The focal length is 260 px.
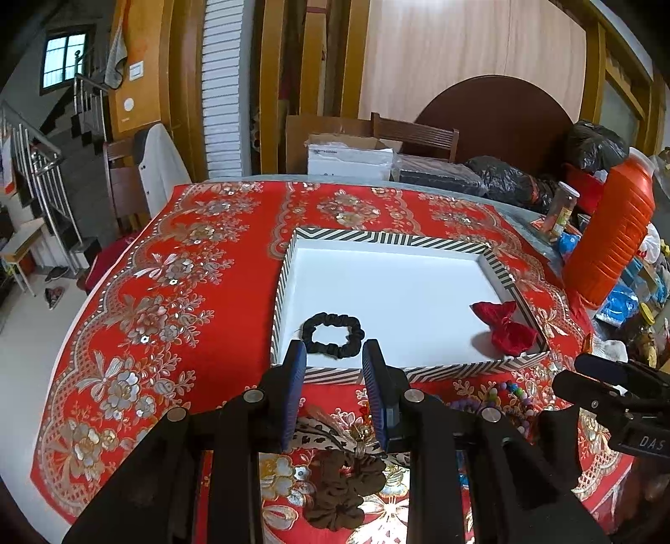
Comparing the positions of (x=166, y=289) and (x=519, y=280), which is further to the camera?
(x=519, y=280)

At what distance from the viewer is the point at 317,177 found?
0.657 m

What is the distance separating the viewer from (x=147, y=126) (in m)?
0.752

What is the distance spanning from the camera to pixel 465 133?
38.58 inches

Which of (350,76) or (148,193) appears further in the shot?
(148,193)

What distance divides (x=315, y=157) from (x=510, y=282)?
0.614 m

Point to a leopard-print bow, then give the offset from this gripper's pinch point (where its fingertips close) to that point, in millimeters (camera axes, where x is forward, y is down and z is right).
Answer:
(323, 433), offset (43, 83, -9)

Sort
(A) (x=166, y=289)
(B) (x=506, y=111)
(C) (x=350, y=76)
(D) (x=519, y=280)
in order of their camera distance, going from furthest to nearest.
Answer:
(B) (x=506, y=111) → (C) (x=350, y=76) → (D) (x=519, y=280) → (A) (x=166, y=289)

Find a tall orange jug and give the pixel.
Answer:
(609, 234)

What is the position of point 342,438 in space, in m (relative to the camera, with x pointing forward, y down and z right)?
(0.180, 0.127, 0.006)

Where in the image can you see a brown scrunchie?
(344,488)

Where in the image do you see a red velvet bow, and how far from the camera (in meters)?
[507,324], 0.278 meters

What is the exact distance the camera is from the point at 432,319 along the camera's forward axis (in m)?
0.306

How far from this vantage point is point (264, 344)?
26.5 centimetres

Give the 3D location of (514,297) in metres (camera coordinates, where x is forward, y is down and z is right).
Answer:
(0.315, 0.025, 0.265)

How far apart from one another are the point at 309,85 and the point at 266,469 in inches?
46.26

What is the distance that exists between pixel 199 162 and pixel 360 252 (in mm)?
1057

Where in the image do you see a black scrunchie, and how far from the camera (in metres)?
[333, 329], 0.284 metres

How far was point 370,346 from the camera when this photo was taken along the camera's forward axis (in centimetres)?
11.2

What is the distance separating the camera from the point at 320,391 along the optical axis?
0.231 m

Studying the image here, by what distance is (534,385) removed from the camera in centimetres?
23.2

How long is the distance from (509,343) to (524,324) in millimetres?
71
